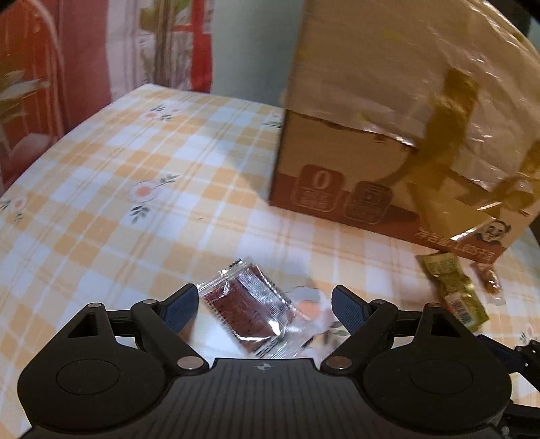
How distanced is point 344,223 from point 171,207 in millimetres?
151

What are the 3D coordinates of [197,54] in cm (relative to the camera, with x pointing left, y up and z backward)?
(18.2, 47.7, -55.3)

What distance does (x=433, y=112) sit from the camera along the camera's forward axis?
0.13 metres

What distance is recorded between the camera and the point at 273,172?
0.20 metres

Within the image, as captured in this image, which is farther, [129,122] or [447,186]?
[129,122]

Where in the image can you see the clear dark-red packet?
(248,306)

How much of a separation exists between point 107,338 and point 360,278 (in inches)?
6.93

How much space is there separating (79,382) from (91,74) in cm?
47.6

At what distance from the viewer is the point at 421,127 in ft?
0.45

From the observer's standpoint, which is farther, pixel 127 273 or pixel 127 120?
pixel 127 120

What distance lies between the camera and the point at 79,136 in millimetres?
267

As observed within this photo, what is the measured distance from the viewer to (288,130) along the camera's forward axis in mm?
166

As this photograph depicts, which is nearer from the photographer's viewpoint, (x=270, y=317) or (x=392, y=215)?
(x=270, y=317)

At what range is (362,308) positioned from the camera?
0.10 meters

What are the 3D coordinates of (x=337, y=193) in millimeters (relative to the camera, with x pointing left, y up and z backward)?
(-59, 28, -195)

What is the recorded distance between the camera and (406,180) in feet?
0.56

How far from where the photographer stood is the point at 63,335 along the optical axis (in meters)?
0.06

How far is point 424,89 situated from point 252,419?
181 mm
